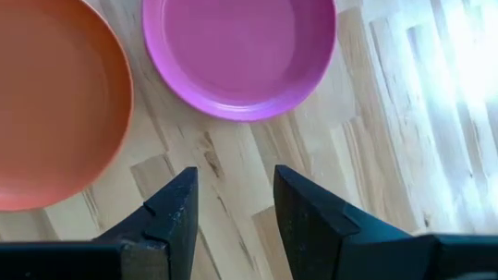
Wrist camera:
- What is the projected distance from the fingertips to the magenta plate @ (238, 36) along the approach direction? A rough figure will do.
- 0.23 m
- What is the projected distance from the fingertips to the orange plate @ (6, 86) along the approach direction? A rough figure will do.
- 0.17 m
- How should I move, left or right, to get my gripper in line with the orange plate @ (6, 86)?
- Left
